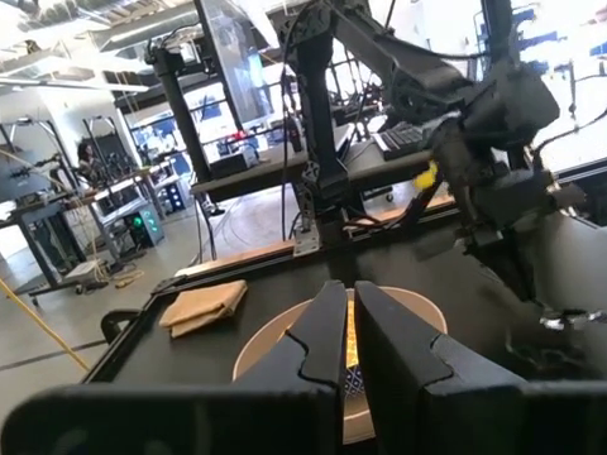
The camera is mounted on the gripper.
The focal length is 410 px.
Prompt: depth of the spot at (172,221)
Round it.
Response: Around 565 cm.

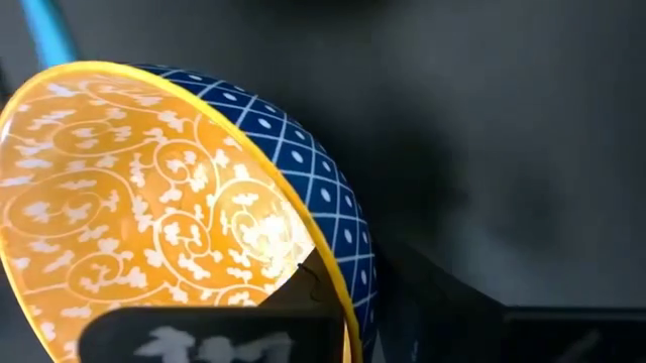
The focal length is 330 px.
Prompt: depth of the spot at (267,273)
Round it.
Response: Around 13 cm.

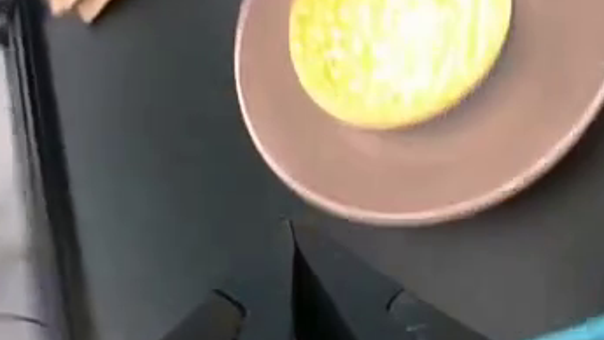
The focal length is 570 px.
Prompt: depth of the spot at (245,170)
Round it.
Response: Around 41 cm.

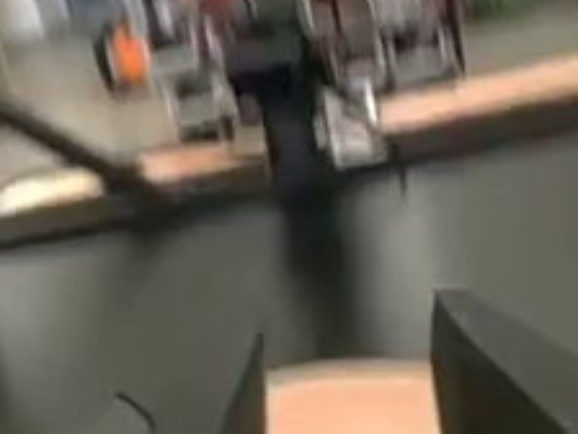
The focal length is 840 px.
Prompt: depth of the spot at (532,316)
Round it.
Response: Around 49 cm.

